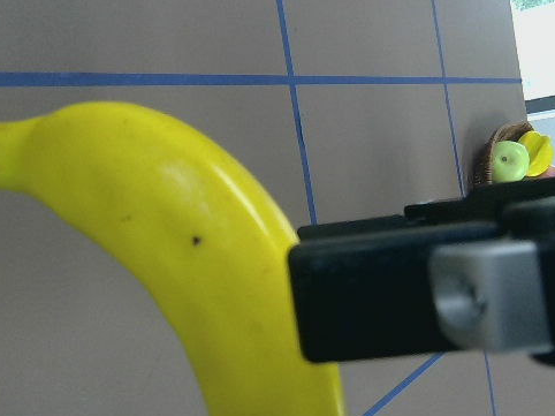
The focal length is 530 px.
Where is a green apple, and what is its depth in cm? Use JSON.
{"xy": [510, 157], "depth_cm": 90.4}
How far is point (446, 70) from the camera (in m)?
0.885
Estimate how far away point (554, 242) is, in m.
0.075
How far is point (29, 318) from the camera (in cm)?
36.0
